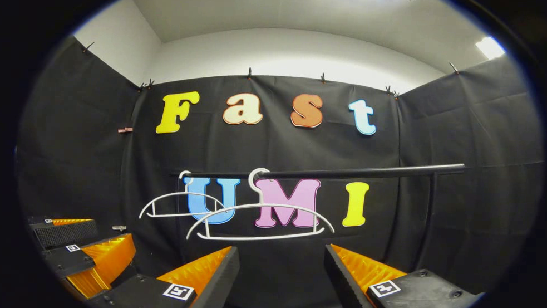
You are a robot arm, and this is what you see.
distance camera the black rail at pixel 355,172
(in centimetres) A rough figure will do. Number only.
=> 28
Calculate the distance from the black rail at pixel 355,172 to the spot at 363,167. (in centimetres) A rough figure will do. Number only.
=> 80
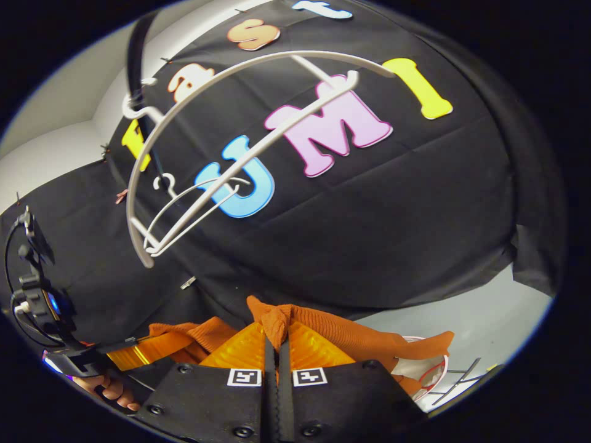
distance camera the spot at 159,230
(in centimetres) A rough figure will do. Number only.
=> 85
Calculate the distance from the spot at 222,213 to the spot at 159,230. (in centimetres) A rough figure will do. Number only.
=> 42
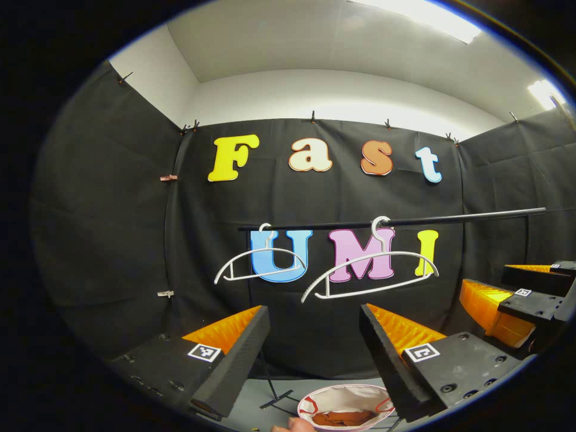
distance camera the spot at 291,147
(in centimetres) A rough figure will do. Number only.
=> 104
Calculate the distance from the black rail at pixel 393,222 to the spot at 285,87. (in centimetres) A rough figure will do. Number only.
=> 141
